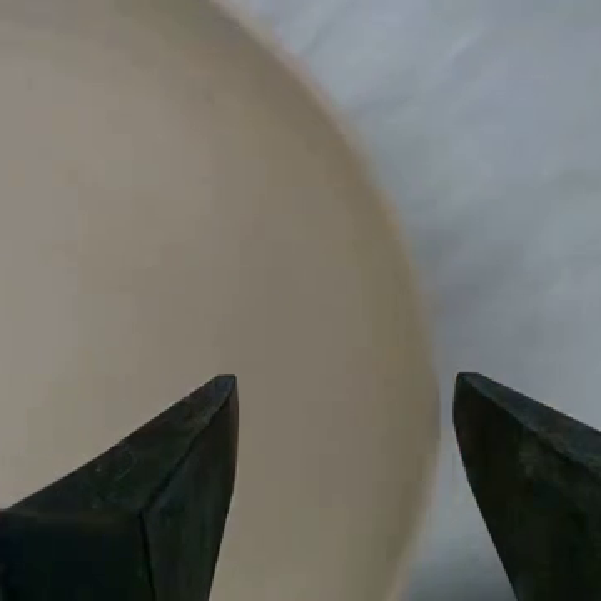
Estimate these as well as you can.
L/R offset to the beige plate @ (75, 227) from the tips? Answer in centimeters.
left: 6.7 cm

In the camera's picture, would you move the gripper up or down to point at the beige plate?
up

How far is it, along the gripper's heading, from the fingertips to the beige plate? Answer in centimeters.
about 4.1 cm

